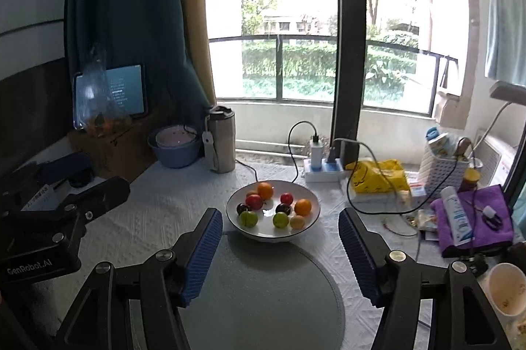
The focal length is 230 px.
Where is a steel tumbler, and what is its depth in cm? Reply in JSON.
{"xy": [220, 140], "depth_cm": 53.1}
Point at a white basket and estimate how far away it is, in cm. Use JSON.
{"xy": [444, 165], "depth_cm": 38.7}
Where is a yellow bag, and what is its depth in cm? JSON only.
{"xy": [379, 176], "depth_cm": 44.0}
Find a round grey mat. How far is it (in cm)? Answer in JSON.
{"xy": [261, 307], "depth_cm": 25.7}
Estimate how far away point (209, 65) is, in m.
0.526
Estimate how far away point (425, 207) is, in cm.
40.7
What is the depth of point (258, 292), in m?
0.280
